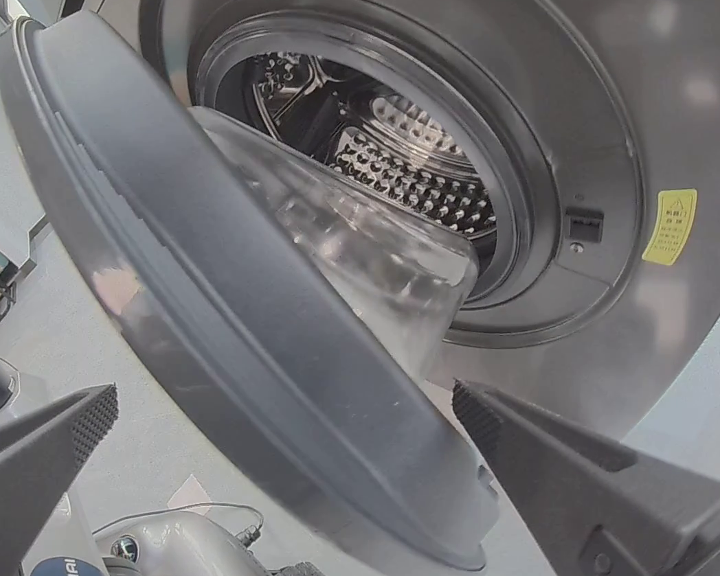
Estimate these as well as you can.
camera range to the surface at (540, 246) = 23 cm.
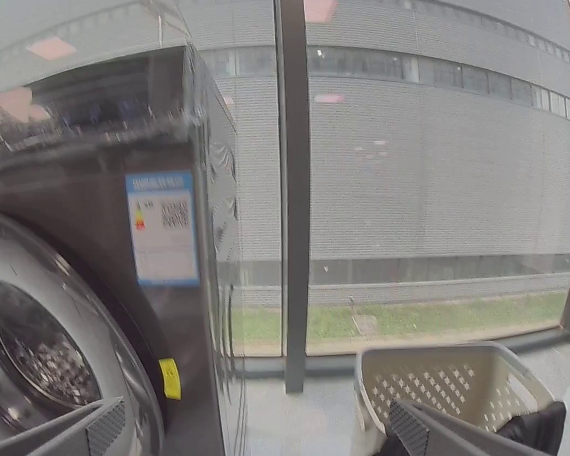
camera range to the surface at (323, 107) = 87 cm.
